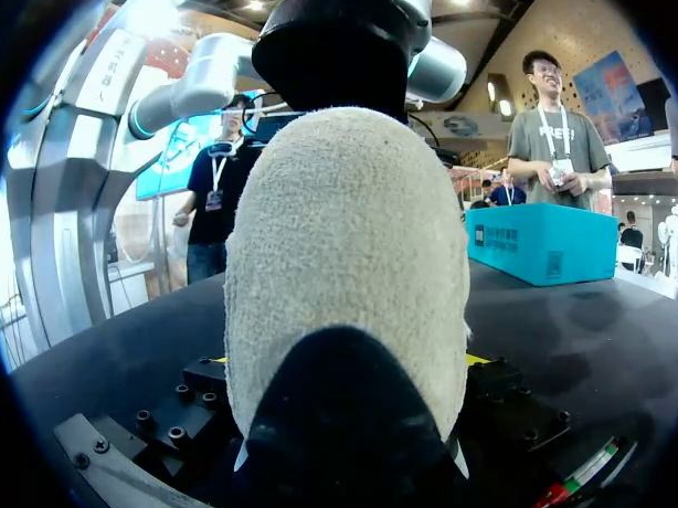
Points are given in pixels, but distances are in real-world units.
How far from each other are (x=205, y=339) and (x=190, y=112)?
0.460 meters

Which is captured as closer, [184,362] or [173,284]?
[184,362]

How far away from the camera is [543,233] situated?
0.870 ft

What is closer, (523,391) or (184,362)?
(523,391)

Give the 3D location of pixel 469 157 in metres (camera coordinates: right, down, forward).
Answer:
(3.715, -2.849, 5.529)

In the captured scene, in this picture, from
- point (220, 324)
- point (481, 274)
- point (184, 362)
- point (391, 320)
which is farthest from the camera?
point (481, 274)

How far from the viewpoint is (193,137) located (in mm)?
1517

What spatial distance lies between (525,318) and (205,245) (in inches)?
49.84

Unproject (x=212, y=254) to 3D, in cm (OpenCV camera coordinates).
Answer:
(-66.1, -0.3, 108.8)

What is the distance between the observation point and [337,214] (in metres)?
0.050

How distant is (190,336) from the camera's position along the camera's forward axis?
192 millimetres

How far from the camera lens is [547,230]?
0.262 meters

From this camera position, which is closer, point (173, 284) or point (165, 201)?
point (165, 201)

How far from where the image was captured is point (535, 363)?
0.113m

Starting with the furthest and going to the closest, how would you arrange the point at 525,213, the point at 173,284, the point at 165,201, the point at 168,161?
the point at 173,284
the point at 165,201
the point at 168,161
the point at 525,213

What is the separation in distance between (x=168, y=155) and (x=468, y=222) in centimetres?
208.4

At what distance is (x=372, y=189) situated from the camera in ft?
0.165

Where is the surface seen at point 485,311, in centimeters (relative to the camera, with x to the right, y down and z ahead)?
(16.9, 6.6, 22.5)

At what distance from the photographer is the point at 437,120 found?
213.84 inches

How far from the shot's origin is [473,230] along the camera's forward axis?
1.837ft

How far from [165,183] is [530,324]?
2.112m

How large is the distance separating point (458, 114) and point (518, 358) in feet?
23.157

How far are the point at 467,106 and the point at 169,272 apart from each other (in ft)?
23.813
